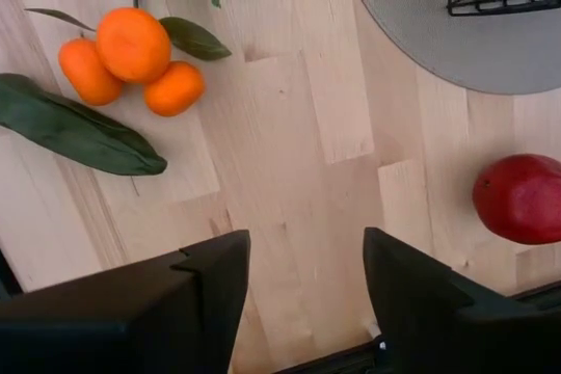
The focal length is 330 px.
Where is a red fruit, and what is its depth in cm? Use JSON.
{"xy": [532, 197], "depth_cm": 26.8}
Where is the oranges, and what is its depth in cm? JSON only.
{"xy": [132, 57], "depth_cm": 20.2}
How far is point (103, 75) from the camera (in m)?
0.218
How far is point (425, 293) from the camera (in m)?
0.065
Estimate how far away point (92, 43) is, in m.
0.217
